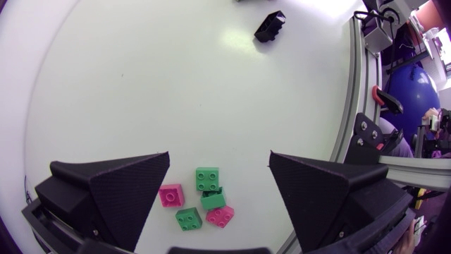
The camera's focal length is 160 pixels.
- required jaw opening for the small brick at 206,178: 1.2 in
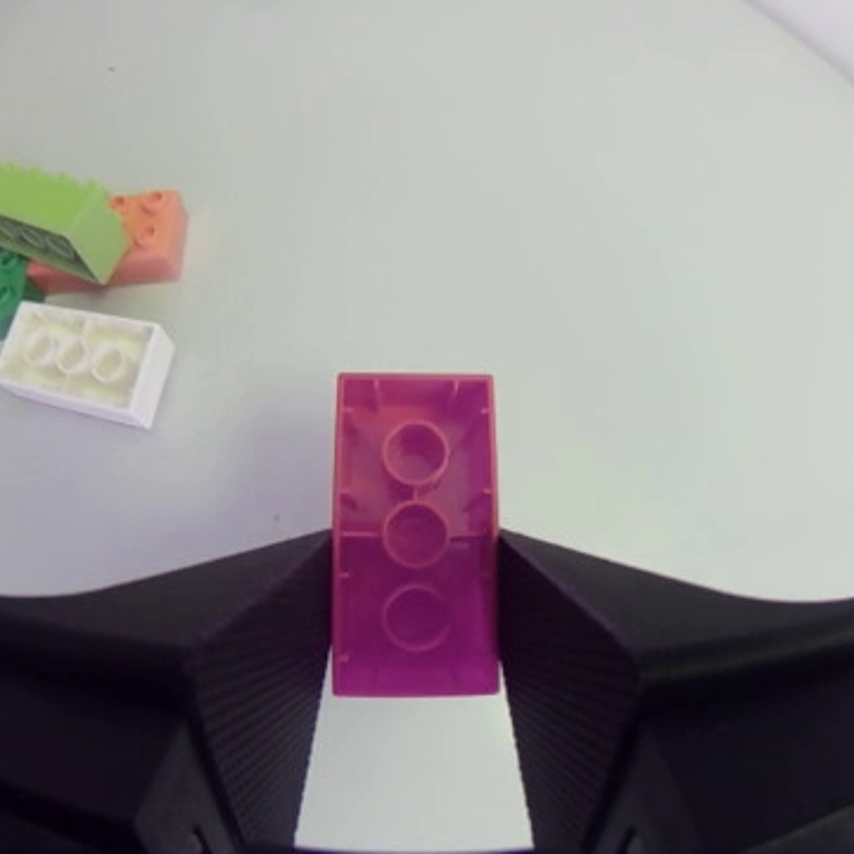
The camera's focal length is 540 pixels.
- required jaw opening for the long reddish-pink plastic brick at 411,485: 1.3 in
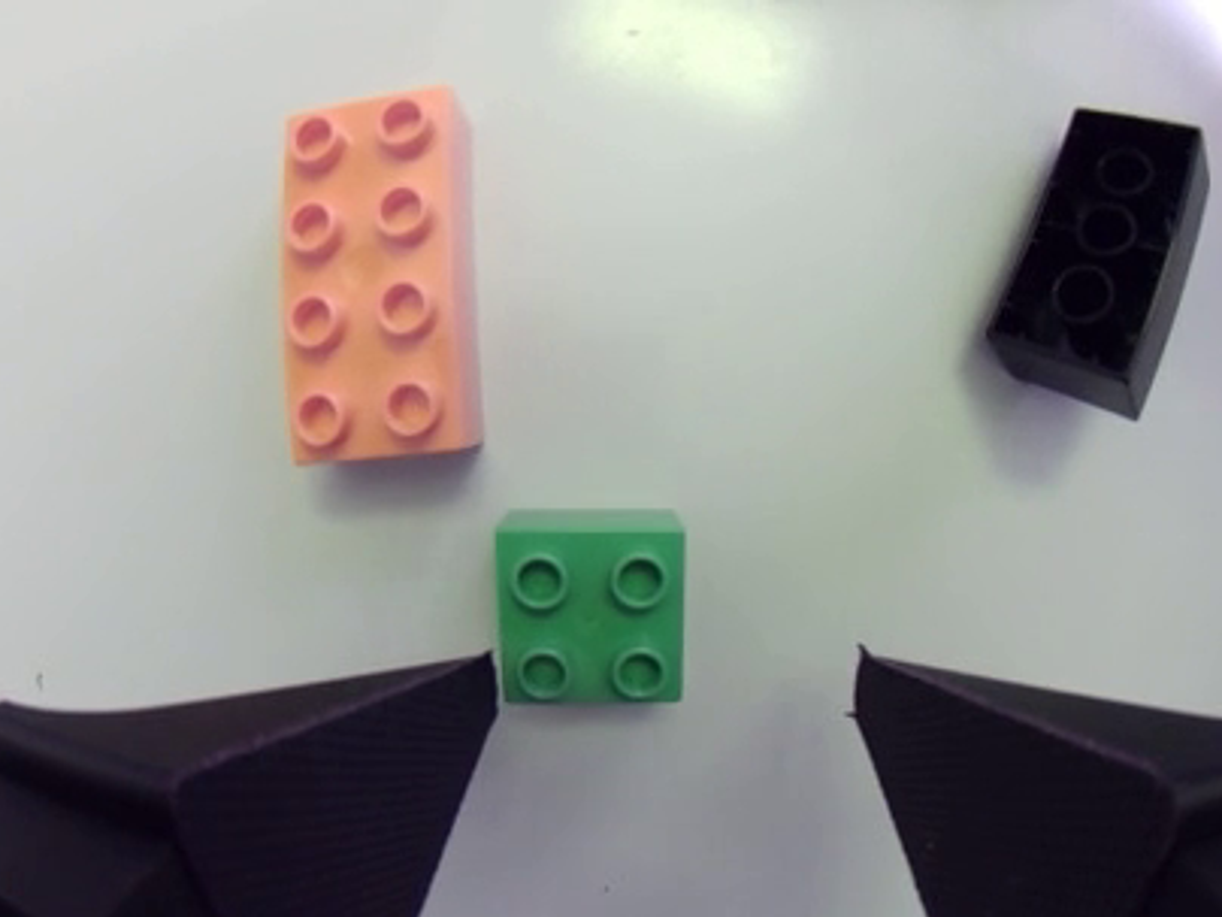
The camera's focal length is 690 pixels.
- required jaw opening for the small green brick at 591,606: 1.2 in
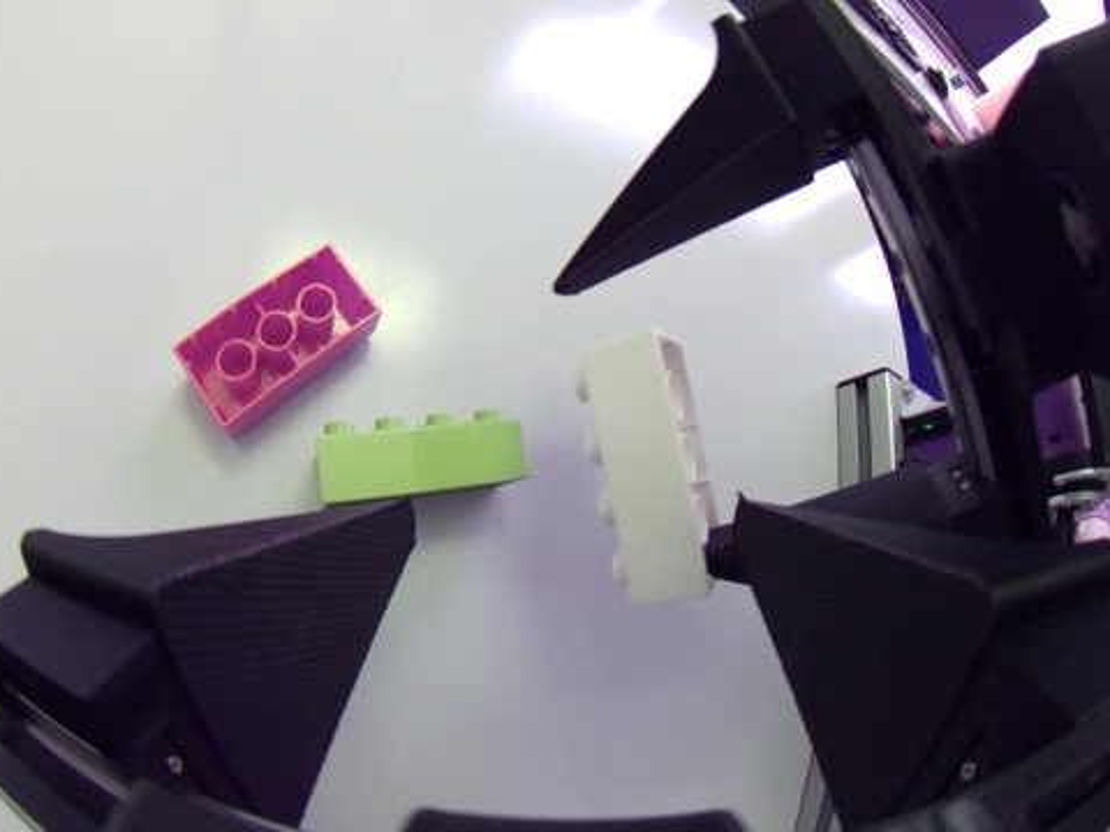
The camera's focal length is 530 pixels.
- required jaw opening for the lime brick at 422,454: 0.8 in
